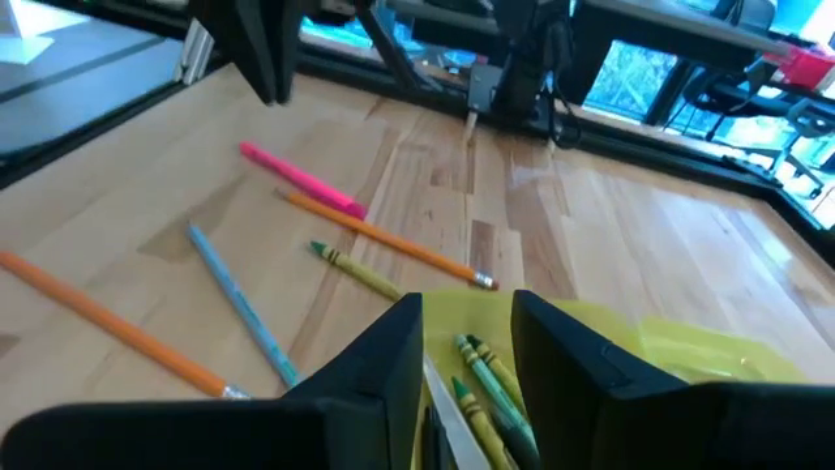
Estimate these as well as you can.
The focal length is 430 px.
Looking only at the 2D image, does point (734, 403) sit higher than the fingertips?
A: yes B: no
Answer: B
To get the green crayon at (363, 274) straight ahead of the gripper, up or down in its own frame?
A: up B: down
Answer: B
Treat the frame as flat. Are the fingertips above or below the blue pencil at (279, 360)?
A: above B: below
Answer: A
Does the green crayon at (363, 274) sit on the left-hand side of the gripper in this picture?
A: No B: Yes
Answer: B
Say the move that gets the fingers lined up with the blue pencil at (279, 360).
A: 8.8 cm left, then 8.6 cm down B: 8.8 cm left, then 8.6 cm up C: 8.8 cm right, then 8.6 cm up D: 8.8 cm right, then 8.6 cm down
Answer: A
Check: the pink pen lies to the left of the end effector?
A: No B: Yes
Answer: B
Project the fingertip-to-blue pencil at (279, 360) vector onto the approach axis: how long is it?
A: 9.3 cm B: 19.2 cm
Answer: A
